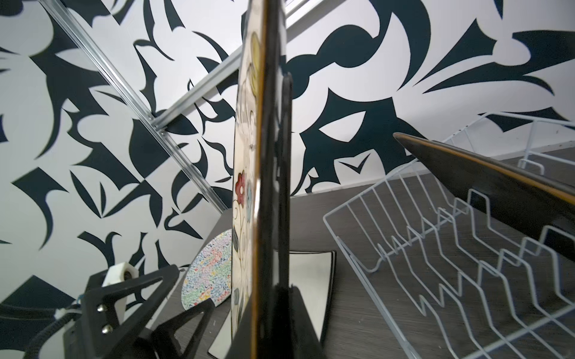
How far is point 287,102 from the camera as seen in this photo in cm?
7.9

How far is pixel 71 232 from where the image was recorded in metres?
0.521

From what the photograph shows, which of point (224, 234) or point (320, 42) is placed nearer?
point (320, 42)

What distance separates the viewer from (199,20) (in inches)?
18.38

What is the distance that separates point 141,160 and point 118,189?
0.381 ft

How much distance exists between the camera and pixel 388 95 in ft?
1.422

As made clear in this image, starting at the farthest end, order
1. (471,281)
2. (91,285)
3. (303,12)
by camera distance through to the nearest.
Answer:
(303,12), (471,281), (91,285)

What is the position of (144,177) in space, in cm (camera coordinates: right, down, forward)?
(-44.2, -1.4, 68.6)

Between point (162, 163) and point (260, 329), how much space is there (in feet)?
2.636

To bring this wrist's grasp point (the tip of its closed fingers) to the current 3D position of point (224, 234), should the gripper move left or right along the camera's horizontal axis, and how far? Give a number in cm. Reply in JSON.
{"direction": "left", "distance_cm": 17.0}

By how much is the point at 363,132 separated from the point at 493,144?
24.9cm

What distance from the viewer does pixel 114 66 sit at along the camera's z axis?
2.092 feet

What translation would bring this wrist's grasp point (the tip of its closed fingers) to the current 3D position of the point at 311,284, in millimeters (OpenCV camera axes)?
(70, 128, 279)

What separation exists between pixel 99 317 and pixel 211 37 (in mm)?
533

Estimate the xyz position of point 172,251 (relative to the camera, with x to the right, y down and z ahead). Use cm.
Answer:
(-36.2, 23.4, 72.2)

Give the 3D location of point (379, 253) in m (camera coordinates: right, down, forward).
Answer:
(0.198, 0.127, 0.379)

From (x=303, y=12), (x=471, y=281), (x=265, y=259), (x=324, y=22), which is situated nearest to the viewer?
(x=265, y=259)

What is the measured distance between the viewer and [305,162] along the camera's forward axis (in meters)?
0.614

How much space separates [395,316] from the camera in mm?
300

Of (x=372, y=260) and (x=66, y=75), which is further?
(x=66, y=75)

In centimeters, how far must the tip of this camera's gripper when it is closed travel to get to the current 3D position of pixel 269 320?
3.0

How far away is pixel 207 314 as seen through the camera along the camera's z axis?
0.871ft

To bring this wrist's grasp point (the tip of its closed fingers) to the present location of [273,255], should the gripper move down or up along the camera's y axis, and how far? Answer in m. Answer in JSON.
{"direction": "up", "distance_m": 0.026}

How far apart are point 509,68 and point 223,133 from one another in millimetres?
649

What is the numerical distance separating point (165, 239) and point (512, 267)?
0.831 metres

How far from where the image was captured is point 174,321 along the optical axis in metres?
0.263
